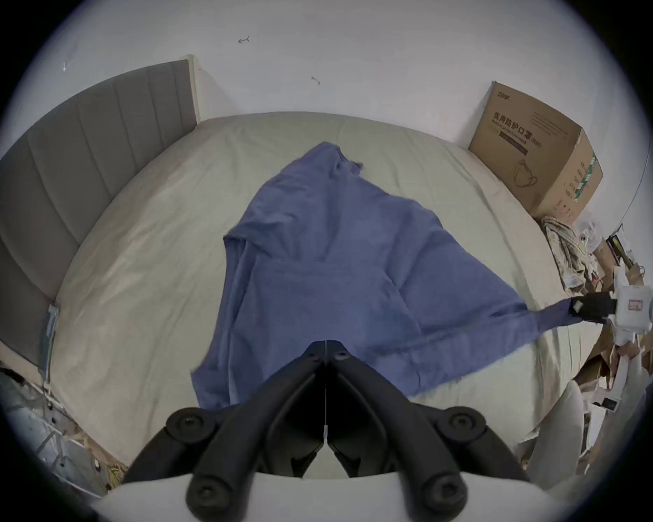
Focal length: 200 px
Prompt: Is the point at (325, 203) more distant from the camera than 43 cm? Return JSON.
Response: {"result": false}

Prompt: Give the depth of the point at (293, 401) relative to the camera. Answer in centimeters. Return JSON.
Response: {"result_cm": 6.2}

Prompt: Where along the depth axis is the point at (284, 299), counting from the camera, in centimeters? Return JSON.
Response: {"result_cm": 21.3}

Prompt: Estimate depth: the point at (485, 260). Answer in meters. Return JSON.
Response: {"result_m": 0.302}

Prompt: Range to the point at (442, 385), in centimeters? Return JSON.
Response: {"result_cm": 17.4}

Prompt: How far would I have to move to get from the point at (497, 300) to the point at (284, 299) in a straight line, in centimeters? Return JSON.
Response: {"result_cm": 31.2}

